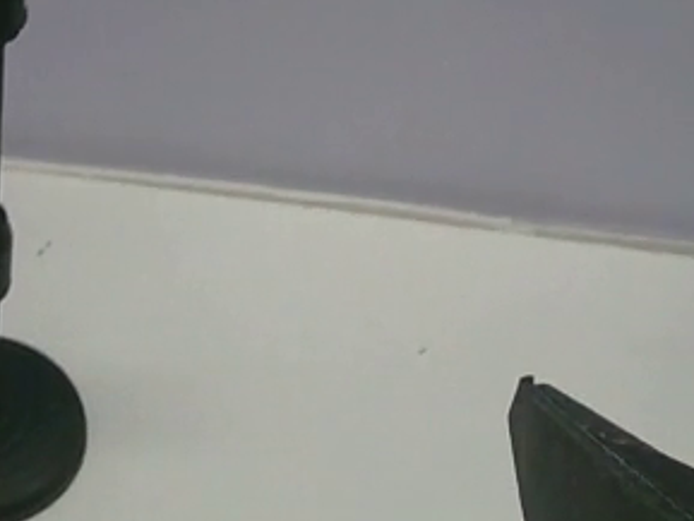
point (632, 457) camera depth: 11 cm
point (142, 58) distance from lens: 58 cm
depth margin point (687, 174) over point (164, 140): 11 cm
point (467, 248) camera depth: 68 cm
